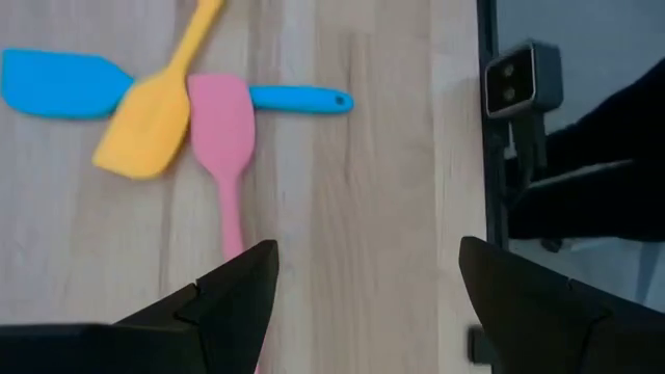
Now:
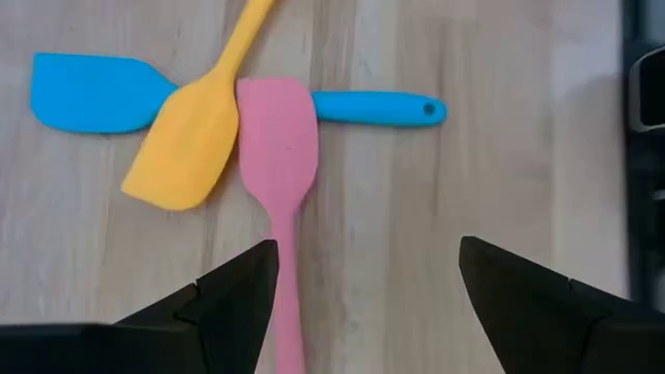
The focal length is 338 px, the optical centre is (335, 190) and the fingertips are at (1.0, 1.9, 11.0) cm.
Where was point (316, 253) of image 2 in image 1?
[255, 211]
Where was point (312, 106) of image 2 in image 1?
[249, 96]
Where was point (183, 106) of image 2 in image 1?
[143, 95]
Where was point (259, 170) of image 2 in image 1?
[208, 146]
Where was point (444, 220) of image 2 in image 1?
[355, 187]
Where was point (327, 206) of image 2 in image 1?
[263, 175]
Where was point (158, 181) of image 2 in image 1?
[124, 155]
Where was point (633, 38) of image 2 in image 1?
[487, 51]
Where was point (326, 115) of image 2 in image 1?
[261, 104]
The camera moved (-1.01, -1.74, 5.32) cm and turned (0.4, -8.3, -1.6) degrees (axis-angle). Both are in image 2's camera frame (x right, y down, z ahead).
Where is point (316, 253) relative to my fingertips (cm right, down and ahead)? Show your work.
In image 1: (255, 211)
Lens distortion: small
With the camera's turn undone = (255, 211) rotated by (-0.4, 8.3, 1.6) degrees = (305, 211)
Parallax in y = 211 - 253 = -42 px
Pixels from centre = 211 - 190 = 21 px
Depth = (focal length * move down - pixels from centre * move ahead) / parallax = (338 * (-1.74) - 21 * 5.32) / (-42) = (-588.12 - 111.72) / (-42) = -699.84 / (-42) = 16.7 cm
Right of the camera = (x - centre x) * depth / focal length = (316 - 335) * 16.7 / 338 = -0.9 cm
Down from the camera = (y - centre y) * depth / focal length = (253 - 190) * 16.7 / 338 = 3.1 cm
Offset = (right, down, depth) - fingertips = (-0.9, 3.1, 16.7) - (1.0, 1.9, 11.0) = (-1.9, 1.2, 5.7) cm
Between the fingers? no
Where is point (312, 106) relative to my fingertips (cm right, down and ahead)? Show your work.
In image 1: (249, 96)
Lens distortion: small
With the camera's turn undone = (249, 96) rotated by (-0.4, 8.3, 1.6) degrees = (302, 99)
Parallax in x = 302 - 312 = -10 px
Pixels from centre = 302 - 335 = -33 px
Depth = (focal length * move right - pixels from centre * move ahead) / parallax = (338 * (-1.01) - (-33) * 5.32) / (-10) = (-341.38 - (-175.56)) / (-10) = -165.82 / (-10) = 16.6 cm
Right of the camera = (x - centre x) * depth / focal length = (312 - 335) * 16.6 / 338 = -1.1 cm
Down from the camera = (y - centre y) * depth / focal length = (106 - 190) * 16.6 / 338 = -4.1 cm
Offset = (right, down, depth) - fingertips = (-1.1, -4.1, 16.6) - (1.0, 1.9, 11.0) = (-2.1, -6.0, 5.6) cm
Between the fingers? no
